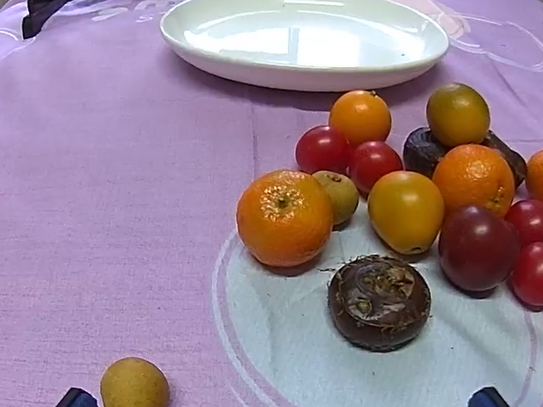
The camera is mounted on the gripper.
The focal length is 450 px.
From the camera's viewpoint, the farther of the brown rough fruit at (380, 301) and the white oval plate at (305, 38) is the white oval plate.
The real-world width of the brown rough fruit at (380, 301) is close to 1.7 inches.
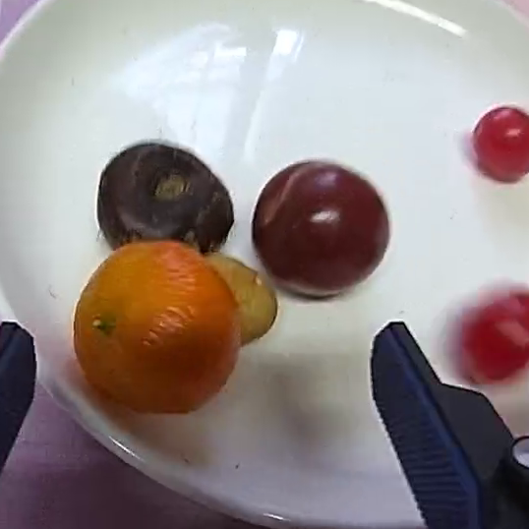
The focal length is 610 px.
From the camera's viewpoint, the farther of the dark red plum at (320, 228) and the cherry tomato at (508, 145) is the cherry tomato.
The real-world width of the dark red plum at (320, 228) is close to 1.6 inches.
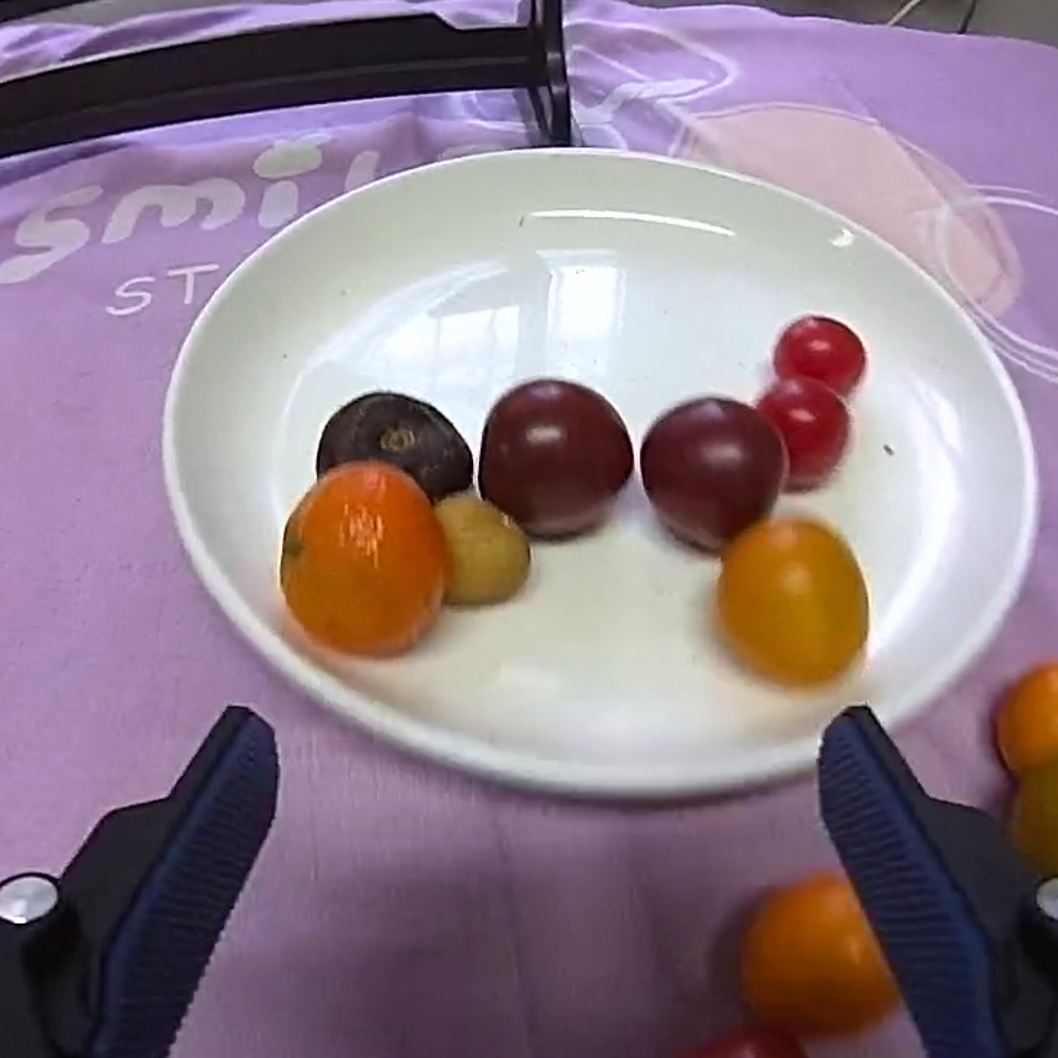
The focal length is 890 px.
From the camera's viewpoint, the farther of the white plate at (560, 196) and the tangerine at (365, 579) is the white plate.
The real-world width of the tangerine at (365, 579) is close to 1.5 inches.
